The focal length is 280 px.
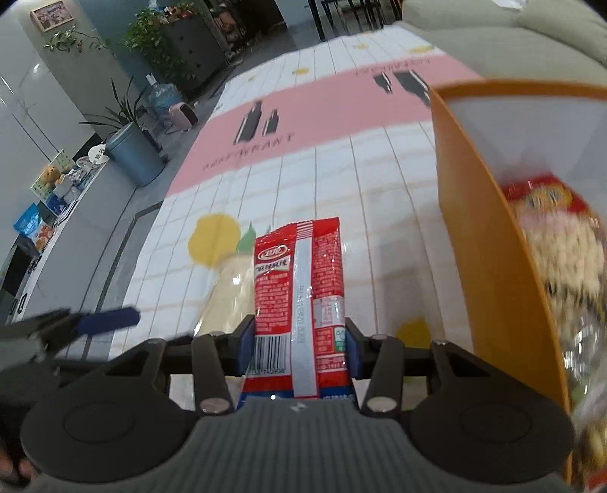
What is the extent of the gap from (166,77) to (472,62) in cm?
292.0

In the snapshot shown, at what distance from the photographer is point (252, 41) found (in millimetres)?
3682

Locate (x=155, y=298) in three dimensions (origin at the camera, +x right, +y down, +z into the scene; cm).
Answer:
(-15.2, 4.3, 27.2)

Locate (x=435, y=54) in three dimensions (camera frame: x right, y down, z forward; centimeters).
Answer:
(26.2, -38.9, 39.7)

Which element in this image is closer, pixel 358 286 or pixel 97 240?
pixel 358 286

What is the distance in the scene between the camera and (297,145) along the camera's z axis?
337 mm

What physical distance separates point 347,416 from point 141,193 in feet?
5.945

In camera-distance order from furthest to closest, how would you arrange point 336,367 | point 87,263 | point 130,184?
point 130,184 > point 87,263 > point 336,367

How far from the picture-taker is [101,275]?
1.179 meters

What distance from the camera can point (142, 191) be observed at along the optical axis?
5.006 feet

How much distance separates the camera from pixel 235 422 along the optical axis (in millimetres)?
50

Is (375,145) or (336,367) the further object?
(375,145)

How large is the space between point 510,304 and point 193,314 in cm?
23.5

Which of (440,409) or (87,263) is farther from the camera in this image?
(87,263)

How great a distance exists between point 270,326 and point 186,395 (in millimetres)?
136

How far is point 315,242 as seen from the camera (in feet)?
0.432

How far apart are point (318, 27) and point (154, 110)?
1.938 meters

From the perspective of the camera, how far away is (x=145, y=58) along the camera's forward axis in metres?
1.949

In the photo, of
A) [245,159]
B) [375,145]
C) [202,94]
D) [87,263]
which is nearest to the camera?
[375,145]

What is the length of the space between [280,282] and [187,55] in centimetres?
321.9

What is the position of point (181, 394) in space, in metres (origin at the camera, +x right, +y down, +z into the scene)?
(-0.093, 0.109, 0.195)

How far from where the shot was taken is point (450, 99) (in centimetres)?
13.6

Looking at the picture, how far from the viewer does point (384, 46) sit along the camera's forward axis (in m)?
0.497
